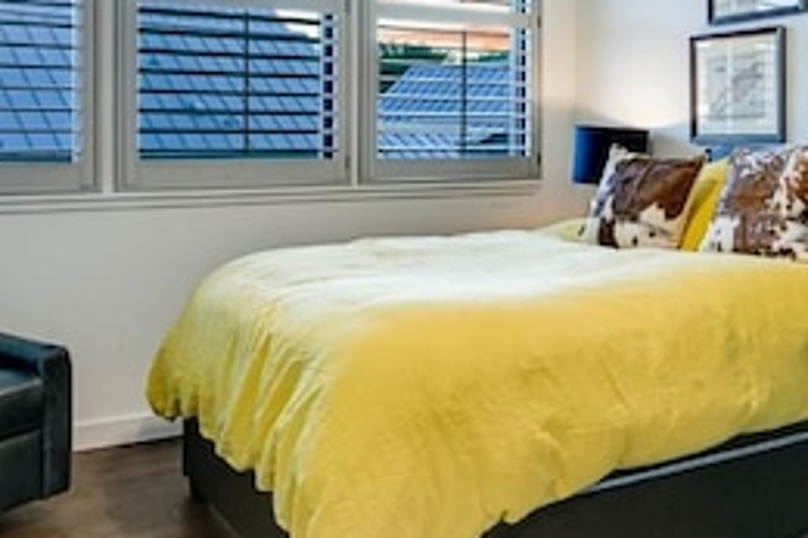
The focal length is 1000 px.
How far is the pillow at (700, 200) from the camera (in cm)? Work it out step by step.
Opposite edges: (717, 160), (686, 251)
True size: about 35.2 cm
Size in the image = sqrt((717 - 686)^2 + (251 - 160)^2) = 96 px
Distance from the camera = focal length * true size / size in the image = 1000 * 35.2 / 96 = 366.7 cm
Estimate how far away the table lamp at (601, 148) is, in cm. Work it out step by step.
Opposite edges: (573, 150), (648, 150)
True size: about 35.4 cm
Size in the image = 648 - 573 = 75 px
Distance from the camera = focal length * true size / size in the image = 1000 * 35.4 / 75 = 472.0 cm
